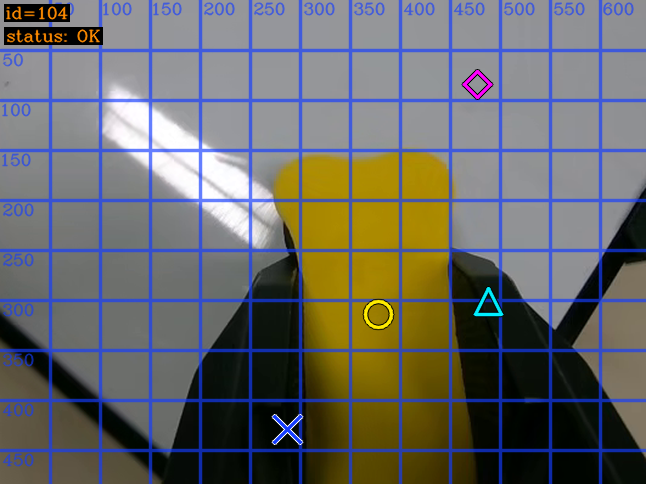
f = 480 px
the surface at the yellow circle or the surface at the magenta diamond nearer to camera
Checking the surface at the yellow circle against the surface at the magenta diamond, the one with less depth is the surface at the yellow circle.
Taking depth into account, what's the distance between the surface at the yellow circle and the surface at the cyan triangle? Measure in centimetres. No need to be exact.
Between the surface at the yellow circle and the surface at the cyan triangle, the distance is 2cm.
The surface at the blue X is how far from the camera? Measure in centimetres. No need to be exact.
The camera sees the surface at the blue X at a depth of 6cm.
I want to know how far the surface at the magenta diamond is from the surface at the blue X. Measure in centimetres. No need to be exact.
Straight-line distance, the surface at the magenta diamond to the surface at the blue X: 10cm.
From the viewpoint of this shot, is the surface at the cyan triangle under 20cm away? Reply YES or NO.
YES
